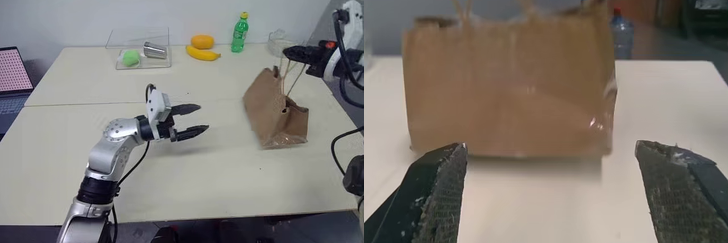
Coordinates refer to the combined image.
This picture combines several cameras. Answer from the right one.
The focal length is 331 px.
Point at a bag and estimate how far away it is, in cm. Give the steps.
Pixel: (511, 88)
Endpoints: (403, 37), (612, 40)
Apparent size = √((612 - 403)² + (40 - 37)²) = 209 px
Actual size ≈ 19.9 cm
Depth = focal length · actual size / apparent size = 331 · 19.9 / 209 = 31.5 cm
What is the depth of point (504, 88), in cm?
30.5
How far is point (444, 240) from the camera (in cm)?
7.5
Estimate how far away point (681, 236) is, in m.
0.075
